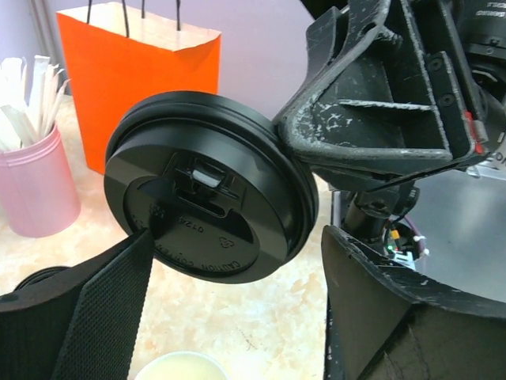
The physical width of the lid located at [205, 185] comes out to 7.9 cm.
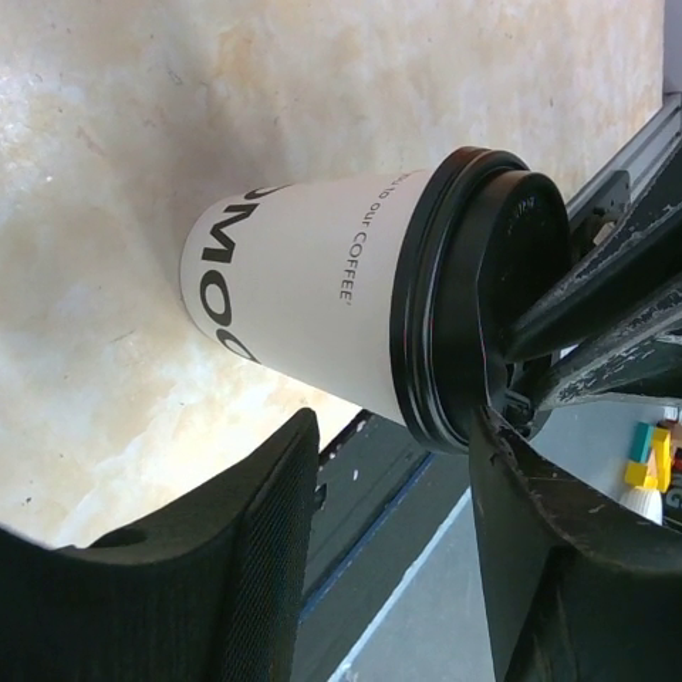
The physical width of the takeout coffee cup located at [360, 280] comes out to 7.1 cm.
